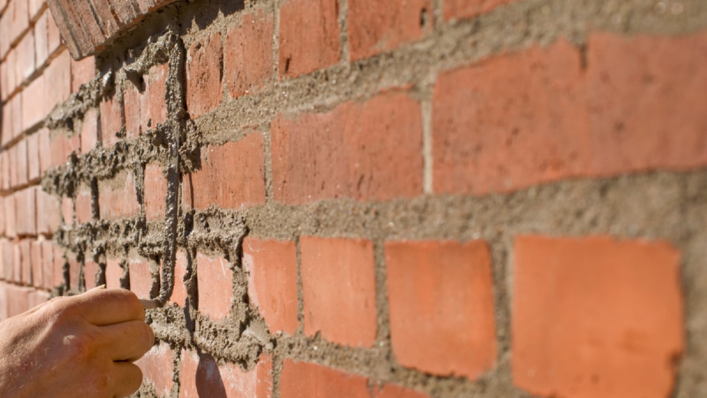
(1) Please determine how far apart the orange brick @ (350, 152) and the surface at (253, 10) are. Give it in centimetres.
Solution: Close to 17.2 cm.
(2) How far off is the surface at (203, 181) from the surface at (222, 8), in centimetres?
Solution: That's roughly 15.5 cm.
(3) Would you say the surface at (253, 10) or the surface at (494, 276) is farther from the camera?
Solution: The surface at (253, 10).
(4) Tell me how far into the scene the surface at (203, 181) sits, measured from the camera. Give it in centimetres.
Solution: The depth is 81.9 cm.
(5) Guess how far the orange brick @ (350, 152) is from the lens. Give it in centimetres.
Solution: 64.8 cm, roughly.
(6) What's the range from the camera to the surface at (222, 8), in centimetres?
Solution: About 78.1 cm from the camera.
